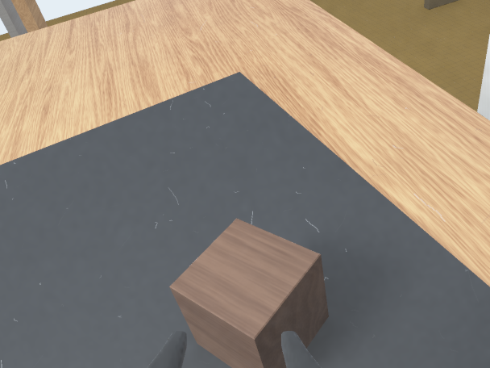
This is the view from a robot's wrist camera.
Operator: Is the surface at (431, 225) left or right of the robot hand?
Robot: Confirmed: right.
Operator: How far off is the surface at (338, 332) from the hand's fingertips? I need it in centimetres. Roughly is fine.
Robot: About 10 cm.
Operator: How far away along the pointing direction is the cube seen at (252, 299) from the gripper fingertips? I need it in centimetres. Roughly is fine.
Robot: Around 5 cm forward.
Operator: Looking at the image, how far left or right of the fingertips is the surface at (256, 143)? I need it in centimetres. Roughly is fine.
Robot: Around 2 cm to the right.
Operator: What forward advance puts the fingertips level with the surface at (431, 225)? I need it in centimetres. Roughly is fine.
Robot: 12 cm from the fingertips.
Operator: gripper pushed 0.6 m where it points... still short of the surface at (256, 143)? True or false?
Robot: false
